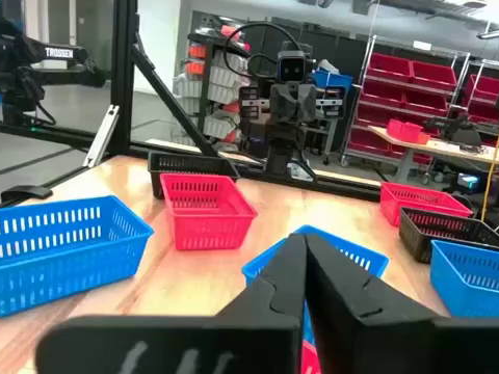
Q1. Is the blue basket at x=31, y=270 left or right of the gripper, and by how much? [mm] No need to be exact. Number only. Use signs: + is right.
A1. -209

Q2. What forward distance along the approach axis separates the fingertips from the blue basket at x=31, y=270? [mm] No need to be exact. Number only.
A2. 137

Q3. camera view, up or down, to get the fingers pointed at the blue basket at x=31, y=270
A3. down

